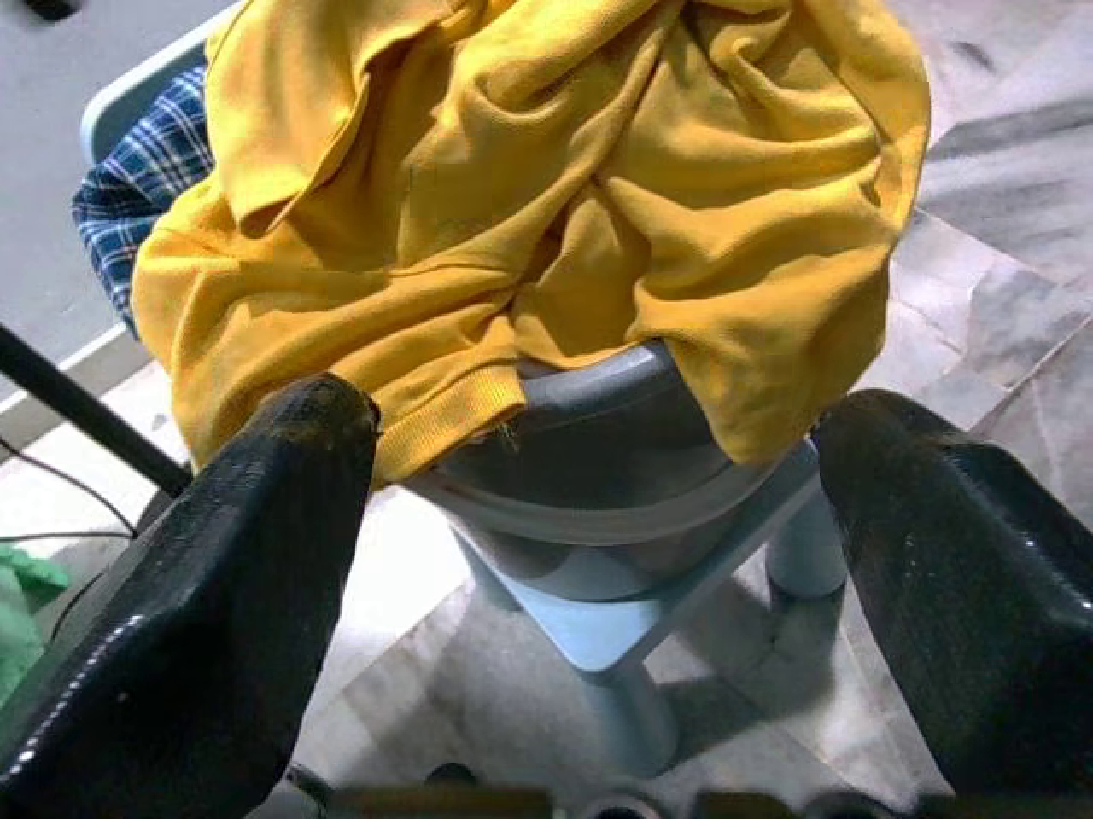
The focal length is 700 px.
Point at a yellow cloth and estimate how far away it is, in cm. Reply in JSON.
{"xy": [456, 188], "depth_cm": 25.2}
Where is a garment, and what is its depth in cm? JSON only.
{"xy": [161, 157], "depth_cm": 33.2}
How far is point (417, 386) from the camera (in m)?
0.228
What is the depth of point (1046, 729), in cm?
6.1
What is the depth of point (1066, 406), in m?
0.815
